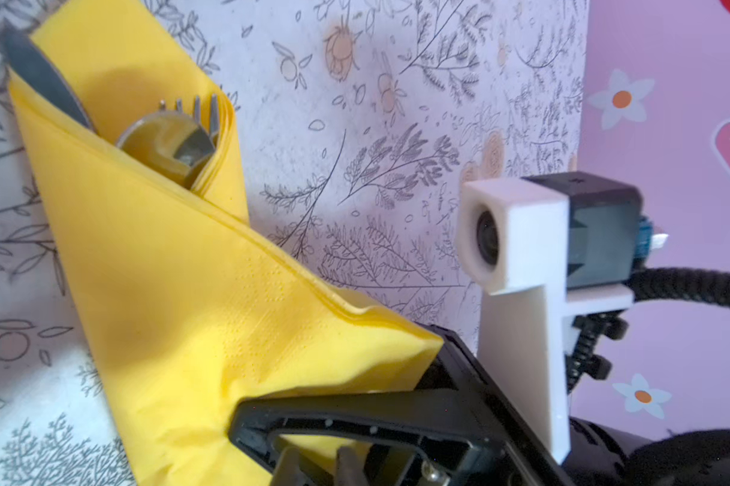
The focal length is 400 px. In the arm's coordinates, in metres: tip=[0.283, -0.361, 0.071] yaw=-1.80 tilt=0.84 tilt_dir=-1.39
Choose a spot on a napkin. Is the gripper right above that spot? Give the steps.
Napkin: at (211, 323)
Going straight down, the gripper lands at: (206, 392)
Error right in the picture ≈ 0.000 m
Error up in the picture ≈ 0.023 m
Picture right, in the arm's axes = (cos(yaw), sin(yaw)) = (cos(-1.80), sin(-1.80)) = (-0.227, -0.974)
Picture up, in the arm's axes = (-sin(yaw), cos(yaw)) = (0.974, -0.227)
Move = error right · picture right + error up · picture up = 0.000 · (-0.227, -0.974) + 0.023 · (0.974, -0.227) = (0.022, -0.005) m
New position = tip + move = (0.283, -0.361) + (0.022, -0.005) = (0.305, -0.366) m
Length of the move = √(0.022² + (-0.005)²) = 0.023 m
Lined up (within 0.02 m)? 0.023 ≥ 0.02, so no
